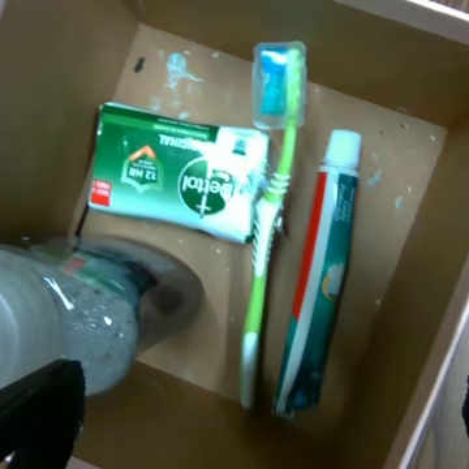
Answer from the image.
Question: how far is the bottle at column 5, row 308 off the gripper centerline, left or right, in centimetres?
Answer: Taken left-right from the claw, the bottle at column 5, row 308 is located 7.4 cm to the left.

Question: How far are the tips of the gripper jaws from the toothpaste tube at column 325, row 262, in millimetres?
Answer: From the fingertips, the distance to the toothpaste tube at column 325, row 262 comes to 116 mm.

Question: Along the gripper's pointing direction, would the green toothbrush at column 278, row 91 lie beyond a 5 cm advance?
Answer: Yes

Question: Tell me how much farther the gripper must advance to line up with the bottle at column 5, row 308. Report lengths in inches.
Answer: In the pointing direction, the distance still to close between the jaws and the bottle at column 5, row 308 is 1.0 in.

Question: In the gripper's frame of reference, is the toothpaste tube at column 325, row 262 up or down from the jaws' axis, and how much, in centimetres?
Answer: The up/down offset of the toothpaste tube at column 325, row 262 from the tool axis, in the gripper's own frame, is 3.0 cm down.

